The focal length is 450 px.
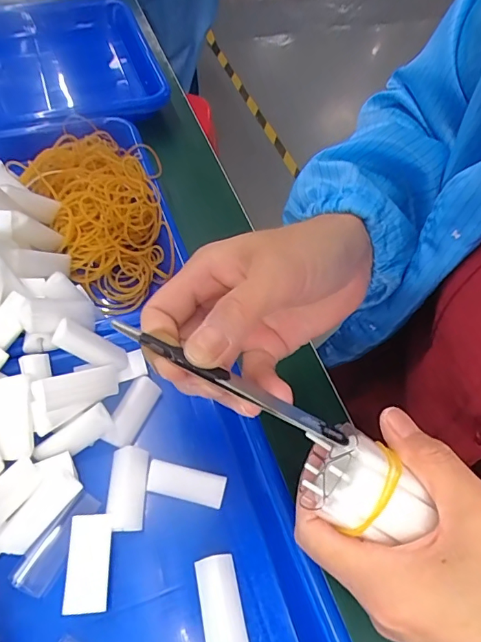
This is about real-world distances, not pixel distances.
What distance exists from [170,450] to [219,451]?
0.031 m

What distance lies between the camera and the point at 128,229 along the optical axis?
1.172ft

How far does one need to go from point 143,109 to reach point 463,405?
40.2 centimetres

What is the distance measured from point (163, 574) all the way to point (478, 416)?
184 millimetres

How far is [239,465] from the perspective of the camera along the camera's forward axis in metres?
0.276

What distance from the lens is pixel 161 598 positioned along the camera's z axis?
241mm

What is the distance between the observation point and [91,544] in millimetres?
239

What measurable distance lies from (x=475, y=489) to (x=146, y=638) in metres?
0.178

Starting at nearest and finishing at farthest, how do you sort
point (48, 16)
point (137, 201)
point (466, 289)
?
point (466, 289) → point (137, 201) → point (48, 16)

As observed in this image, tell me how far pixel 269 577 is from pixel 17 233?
0.276 metres

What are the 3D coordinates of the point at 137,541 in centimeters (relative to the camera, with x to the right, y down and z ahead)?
(-5.8, 12.4, 25.2)

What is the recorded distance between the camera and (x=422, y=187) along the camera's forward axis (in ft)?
0.938

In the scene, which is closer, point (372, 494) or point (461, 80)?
point (372, 494)

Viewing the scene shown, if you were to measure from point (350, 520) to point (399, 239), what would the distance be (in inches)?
6.22

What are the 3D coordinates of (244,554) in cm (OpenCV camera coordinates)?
(0.2, 13.2, 25.5)

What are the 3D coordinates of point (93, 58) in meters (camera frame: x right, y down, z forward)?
(-0.201, -0.360, 0.617)

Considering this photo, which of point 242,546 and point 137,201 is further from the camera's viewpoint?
point 137,201

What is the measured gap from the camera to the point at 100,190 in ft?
1.176

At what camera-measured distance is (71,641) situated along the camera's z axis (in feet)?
0.740

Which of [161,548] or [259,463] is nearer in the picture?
[161,548]

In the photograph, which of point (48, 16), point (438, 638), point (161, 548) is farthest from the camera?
point (48, 16)

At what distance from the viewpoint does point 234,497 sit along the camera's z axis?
268mm

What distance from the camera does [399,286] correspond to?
0.908 ft
